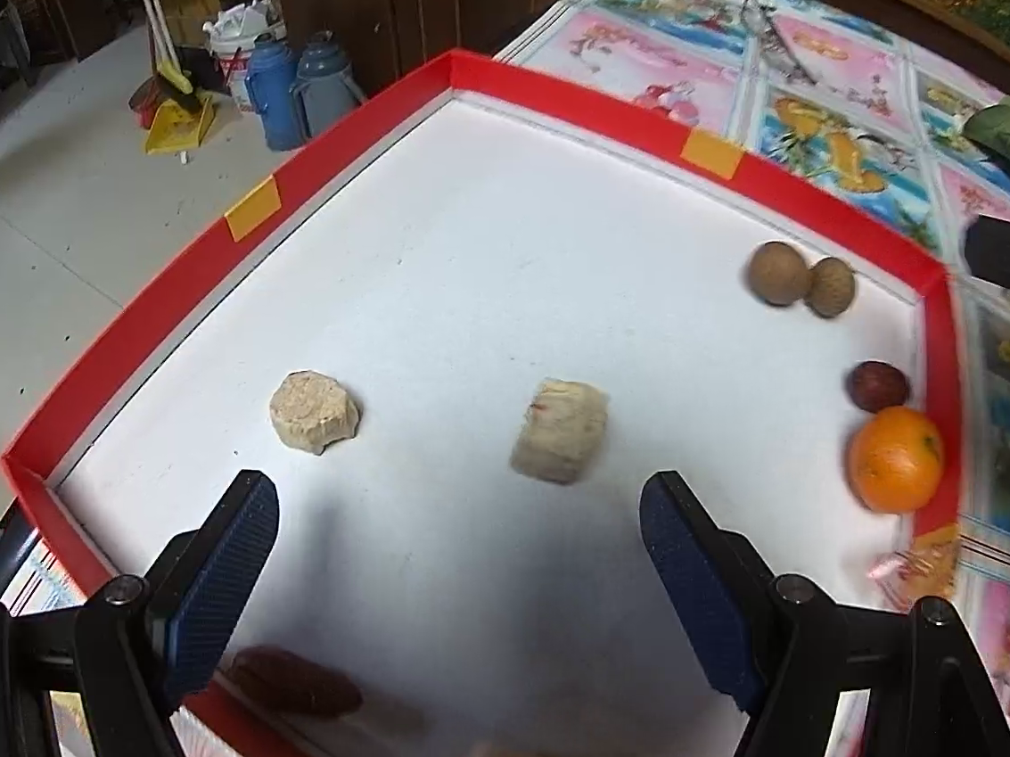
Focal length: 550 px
Query: Hauling the pale beige chunk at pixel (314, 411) over to the dark round fruit at pixel (878, 387), which side of the pale beige chunk is the trailing side, left or right?
Result: left
Query: In the camera's image, would moving the dark round fruit at pixel (878, 387) straight to the right head it toward the pale beige chunk?
Result: no
